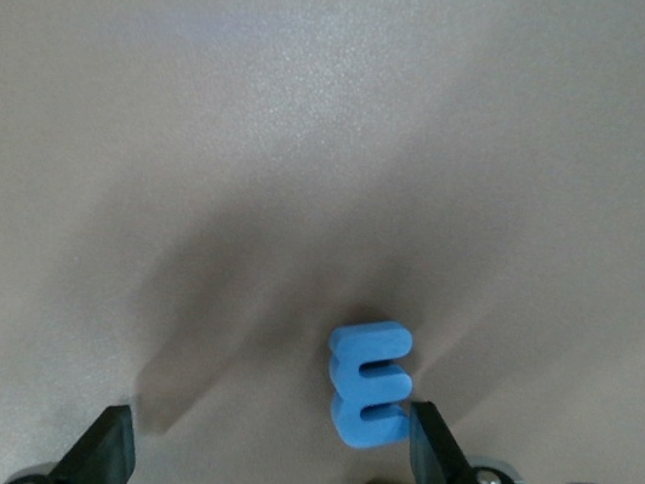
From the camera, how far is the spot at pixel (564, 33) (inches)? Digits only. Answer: 5.5
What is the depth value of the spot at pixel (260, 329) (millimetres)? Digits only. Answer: 149
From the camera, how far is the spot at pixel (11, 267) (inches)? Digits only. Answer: 5.6
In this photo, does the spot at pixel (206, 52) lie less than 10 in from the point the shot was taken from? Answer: yes
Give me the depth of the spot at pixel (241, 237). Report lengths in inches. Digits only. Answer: 5.7
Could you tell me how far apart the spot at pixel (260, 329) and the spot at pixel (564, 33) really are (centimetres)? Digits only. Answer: 12.8
